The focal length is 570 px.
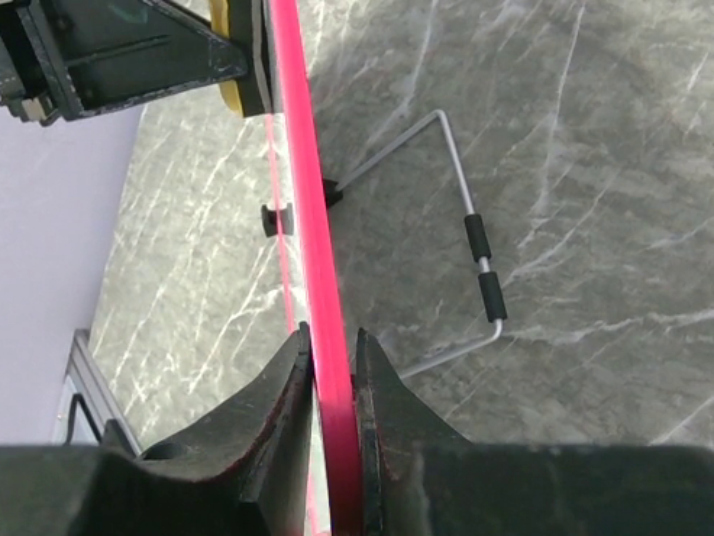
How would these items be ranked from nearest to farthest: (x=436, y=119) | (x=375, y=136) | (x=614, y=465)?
(x=614, y=465)
(x=436, y=119)
(x=375, y=136)

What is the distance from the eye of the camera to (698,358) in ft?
0.782

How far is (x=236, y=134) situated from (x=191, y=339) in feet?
0.685

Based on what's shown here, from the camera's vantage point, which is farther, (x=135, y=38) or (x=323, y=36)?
(x=323, y=36)

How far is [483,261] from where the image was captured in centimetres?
32.1

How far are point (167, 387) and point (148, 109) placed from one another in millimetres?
349

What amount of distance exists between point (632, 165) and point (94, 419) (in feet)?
2.370

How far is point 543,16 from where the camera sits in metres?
0.309

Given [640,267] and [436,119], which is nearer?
[640,267]

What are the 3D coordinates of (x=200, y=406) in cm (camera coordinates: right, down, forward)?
(-15.2, 13.4, 54.8)

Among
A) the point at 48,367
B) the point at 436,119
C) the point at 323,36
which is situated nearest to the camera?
the point at 436,119

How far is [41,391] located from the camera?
84.2cm

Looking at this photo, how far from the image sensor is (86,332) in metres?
0.832

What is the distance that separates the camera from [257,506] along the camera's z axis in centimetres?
6.5

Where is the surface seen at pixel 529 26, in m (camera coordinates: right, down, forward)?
(0.096, -0.134, 0.316)

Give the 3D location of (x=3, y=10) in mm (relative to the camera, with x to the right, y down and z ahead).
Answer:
(-142, -103, 227)

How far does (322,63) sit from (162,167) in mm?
293

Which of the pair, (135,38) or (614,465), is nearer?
(614,465)

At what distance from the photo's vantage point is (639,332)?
25.7 cm

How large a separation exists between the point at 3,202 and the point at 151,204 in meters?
0.200

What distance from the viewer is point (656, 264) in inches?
10.02

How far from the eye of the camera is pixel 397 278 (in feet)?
1.218

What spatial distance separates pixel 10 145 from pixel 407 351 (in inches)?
23.48
